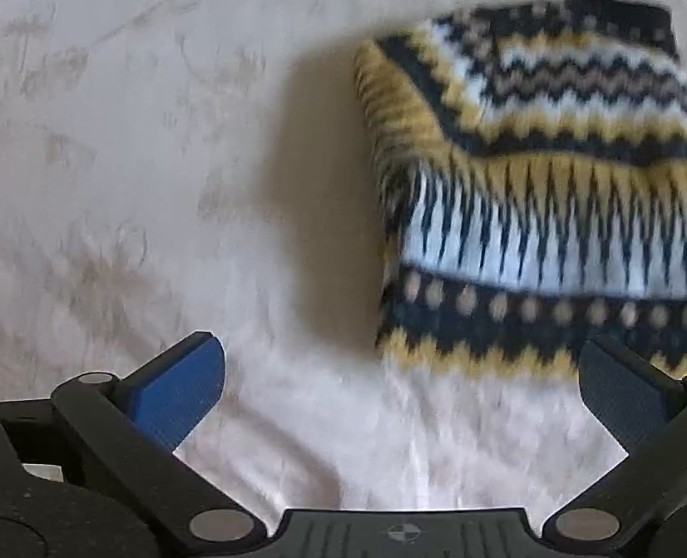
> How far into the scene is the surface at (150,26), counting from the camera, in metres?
0.403 metres
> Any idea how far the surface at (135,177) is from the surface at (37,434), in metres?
0.286 metres
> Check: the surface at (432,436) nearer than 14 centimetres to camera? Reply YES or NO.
NO
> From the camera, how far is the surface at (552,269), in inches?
11.7 inches
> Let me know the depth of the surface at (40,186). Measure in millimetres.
350 millimetres
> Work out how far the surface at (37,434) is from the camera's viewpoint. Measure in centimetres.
8.9 centimetres
